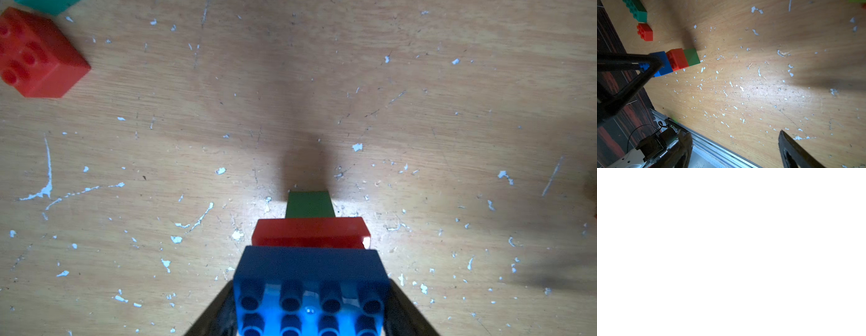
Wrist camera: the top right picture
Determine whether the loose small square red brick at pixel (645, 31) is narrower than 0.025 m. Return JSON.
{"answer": false}

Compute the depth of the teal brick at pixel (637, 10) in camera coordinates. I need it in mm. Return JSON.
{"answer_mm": 240}

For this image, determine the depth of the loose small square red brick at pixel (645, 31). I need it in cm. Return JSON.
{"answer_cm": 26}

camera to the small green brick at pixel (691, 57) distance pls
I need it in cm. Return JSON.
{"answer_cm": 19}

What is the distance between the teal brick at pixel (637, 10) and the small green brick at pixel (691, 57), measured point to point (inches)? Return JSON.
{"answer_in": 8}

